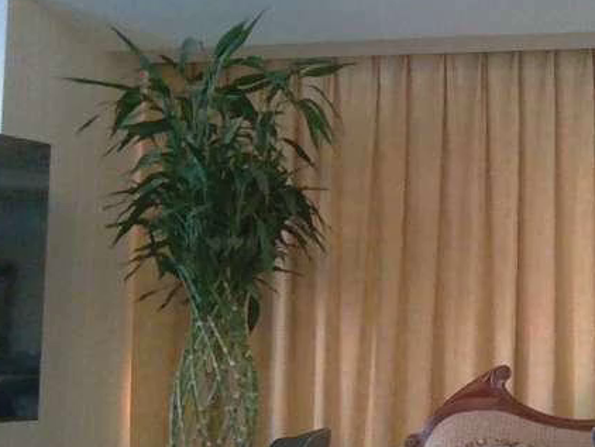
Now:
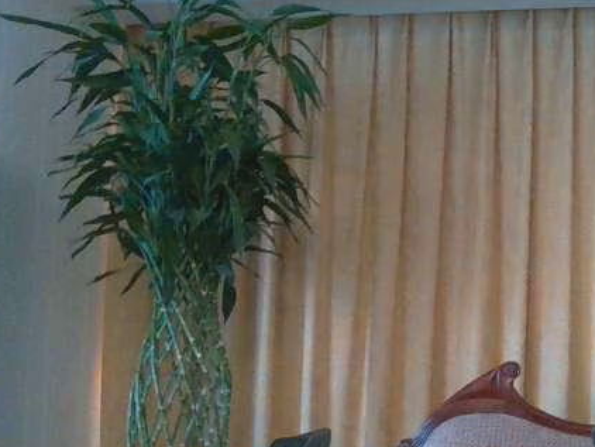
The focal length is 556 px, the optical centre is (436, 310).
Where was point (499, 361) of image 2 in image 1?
[492, 365]
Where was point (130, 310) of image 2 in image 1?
[156, 323]
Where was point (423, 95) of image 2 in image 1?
[421, 127]
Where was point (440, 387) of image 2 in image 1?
[440, 388]
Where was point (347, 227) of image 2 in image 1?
[354, 247]
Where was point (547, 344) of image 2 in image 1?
[535, 350]
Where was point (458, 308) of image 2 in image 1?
[455, 318]
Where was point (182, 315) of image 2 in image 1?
[216, 328]
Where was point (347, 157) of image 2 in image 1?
[353, 183]
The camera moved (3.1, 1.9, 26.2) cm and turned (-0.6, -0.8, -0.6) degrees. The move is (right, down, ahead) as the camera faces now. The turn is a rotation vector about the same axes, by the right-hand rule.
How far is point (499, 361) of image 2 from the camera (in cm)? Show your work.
In image 1: (492, 365)
Lens distortion: small
With the camera's turn undone = (492, 365) rotated by (0.6, 0.8, 0.6) degrees = (499, 360)
Shift in y = 360 − 361 = -1 px, too small to triangulate
Estimated depth ≈ 220.7 cm
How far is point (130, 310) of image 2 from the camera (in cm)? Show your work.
In image 1: (156, 323)
Lens distortion: small
With the camera's turn undone = (156, 323) rotated by (0.6, 0.8, 0.6) degrees = (166, 314)
Shift in x = 166 − 130 = 36 px
Pixels from centre = 166 − 436 = -270 px
Depth = (focal length × move right − pixels from centre × move ahead) / shift = (556 × 3.1 − (-270) × 26.2) / 36 = (1723.6 − (-7074)) / 36 = 8797.6 / 36 = 244.4 cm
